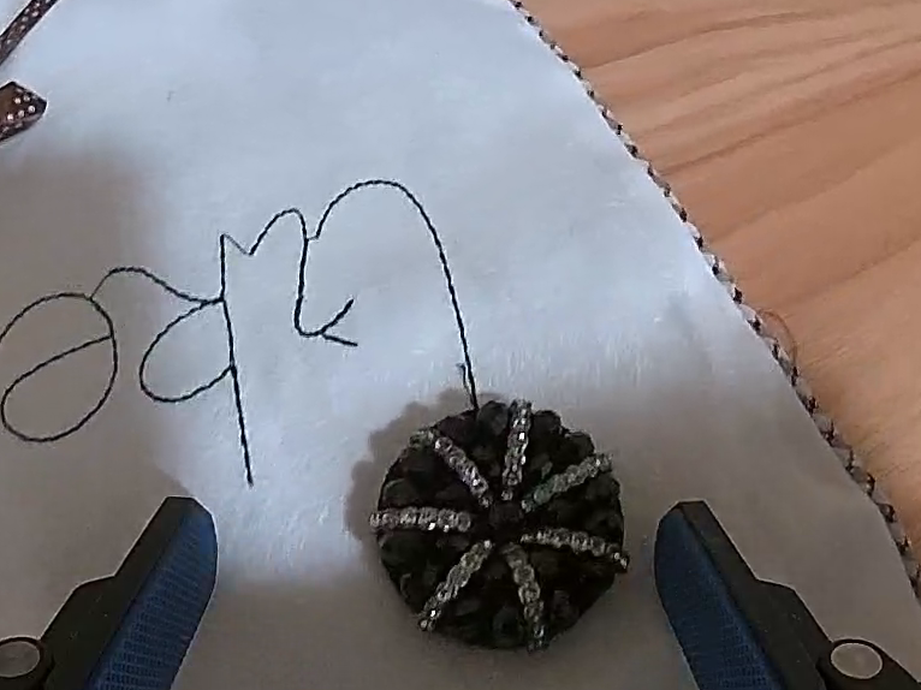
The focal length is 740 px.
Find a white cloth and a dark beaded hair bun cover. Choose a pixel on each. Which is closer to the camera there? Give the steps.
White cloth: at (251, 123), depth ≈ 16.7 cm
Dark beaded hair bun cover: at (501, 527), depth ≈ 11.2 cm
Compare the depths: 11.2 < 16.7
Closer: dark beaded hair bun cover
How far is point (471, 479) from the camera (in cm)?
11.7
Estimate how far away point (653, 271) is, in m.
0.149
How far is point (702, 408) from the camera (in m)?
0.134
